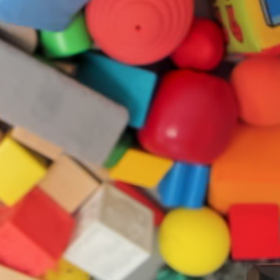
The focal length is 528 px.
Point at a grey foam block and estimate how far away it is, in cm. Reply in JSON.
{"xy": [39, 97], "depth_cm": 37.3}
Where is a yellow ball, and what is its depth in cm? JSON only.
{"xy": [194, 241], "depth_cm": 43.0}
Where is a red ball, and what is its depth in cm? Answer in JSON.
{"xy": [189, 116], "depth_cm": 38.3}
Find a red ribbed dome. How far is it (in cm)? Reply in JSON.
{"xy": [140, 8], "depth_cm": 35.2}
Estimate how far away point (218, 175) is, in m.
0.42
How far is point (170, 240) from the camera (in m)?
0.44
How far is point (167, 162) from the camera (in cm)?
42.3
